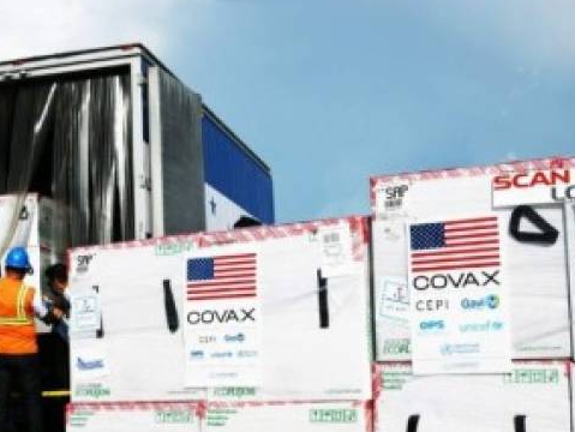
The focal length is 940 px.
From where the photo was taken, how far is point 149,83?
852 centimetres

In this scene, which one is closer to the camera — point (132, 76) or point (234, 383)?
point (234, 383)

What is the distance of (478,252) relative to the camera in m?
3.66

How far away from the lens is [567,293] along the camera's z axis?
11.6ft

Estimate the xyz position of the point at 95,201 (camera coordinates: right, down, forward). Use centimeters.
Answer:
(-172, -14, 840)

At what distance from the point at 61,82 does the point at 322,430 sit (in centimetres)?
581

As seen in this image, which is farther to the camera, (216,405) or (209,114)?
(209,114)

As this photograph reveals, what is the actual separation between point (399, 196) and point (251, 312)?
30.8 inches

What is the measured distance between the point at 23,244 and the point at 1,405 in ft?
4.68

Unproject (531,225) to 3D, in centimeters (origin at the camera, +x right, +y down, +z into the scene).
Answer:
(91, 4, 361)

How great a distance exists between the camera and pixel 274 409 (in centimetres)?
379

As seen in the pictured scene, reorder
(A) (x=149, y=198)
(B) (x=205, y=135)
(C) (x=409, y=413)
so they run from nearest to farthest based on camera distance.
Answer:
(C) (x=409, y=413), (A) (x=149, y=198), (B) (x=205, y=135)

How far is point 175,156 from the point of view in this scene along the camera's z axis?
8.93 m

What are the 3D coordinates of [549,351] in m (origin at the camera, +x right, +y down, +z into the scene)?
(0.97, 0.50, 3.53)

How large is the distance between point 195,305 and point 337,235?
0.72 metres

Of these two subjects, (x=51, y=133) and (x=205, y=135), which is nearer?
(x=51, y=133)

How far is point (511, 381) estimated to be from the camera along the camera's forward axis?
11.6ft

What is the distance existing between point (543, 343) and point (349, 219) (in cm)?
89

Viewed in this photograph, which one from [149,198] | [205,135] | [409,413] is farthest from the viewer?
[205,135]

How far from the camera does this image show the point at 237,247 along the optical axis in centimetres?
404

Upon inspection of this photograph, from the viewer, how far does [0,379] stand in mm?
7906

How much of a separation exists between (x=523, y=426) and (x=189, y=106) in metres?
6.66

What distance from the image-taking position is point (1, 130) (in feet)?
28.8
